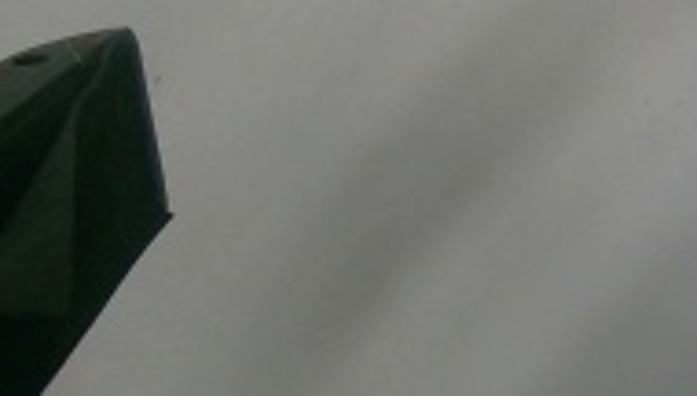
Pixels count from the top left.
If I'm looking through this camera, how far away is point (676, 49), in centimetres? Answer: 17.2 centimetres
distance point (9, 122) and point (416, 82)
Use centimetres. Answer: 11.9 centimetres
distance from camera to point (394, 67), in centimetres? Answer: 18.0 centimetres
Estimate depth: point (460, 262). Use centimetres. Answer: 18.9 centimetres
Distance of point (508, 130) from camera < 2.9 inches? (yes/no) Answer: no
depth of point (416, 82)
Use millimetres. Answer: 181 millimetres
